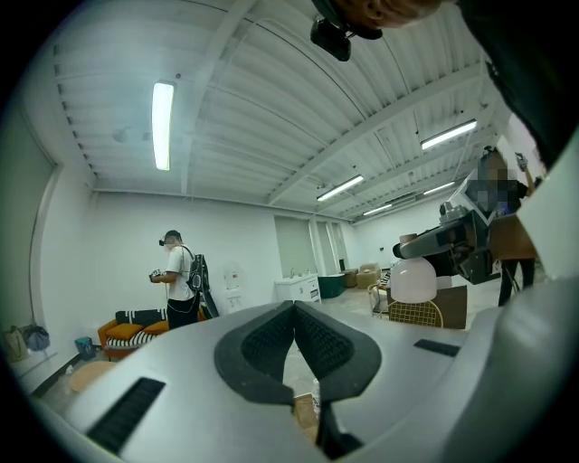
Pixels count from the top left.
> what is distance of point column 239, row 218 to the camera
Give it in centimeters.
308.3 centimeters
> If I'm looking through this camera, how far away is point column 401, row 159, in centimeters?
246.4 centimeters
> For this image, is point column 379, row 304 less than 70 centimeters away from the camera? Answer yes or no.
no
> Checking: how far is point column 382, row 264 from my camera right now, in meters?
5.313 meters
